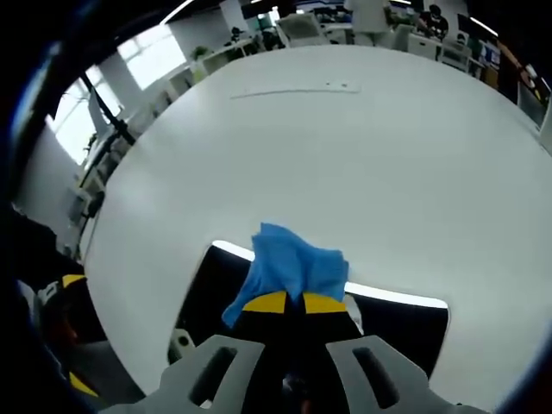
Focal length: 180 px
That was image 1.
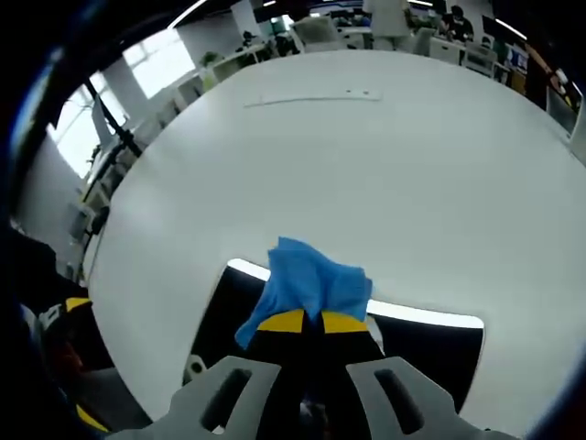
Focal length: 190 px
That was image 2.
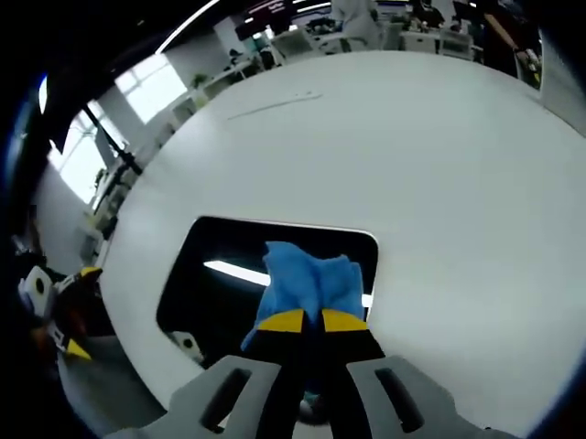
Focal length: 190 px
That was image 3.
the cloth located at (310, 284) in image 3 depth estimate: 11.5 centimetres.
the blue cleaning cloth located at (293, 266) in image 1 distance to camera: 11.4 centimetres.
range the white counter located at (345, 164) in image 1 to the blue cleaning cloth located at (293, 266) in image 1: 12.9 centimetres.
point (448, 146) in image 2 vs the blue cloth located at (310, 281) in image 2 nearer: The blue cloth located at (310, 281) in image 2.
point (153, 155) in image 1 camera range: 34.1 centimetres.
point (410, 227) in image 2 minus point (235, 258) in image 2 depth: -2.5 centimetres.
